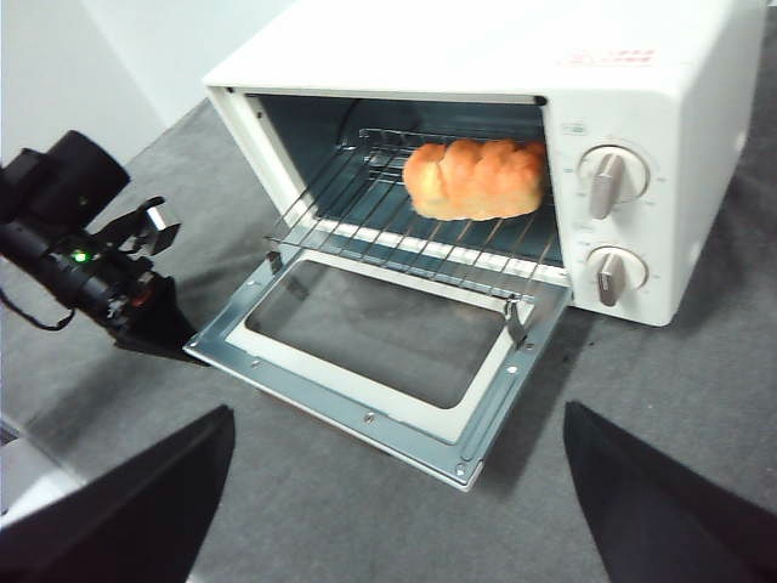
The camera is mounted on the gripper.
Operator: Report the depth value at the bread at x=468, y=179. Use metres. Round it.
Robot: 0.40 metres
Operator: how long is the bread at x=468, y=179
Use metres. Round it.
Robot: 0.11 metres
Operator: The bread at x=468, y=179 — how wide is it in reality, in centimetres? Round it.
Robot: 6 centimetres
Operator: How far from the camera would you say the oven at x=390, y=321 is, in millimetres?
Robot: 487 millimetres
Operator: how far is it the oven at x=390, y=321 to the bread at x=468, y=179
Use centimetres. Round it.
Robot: 15 centimetres
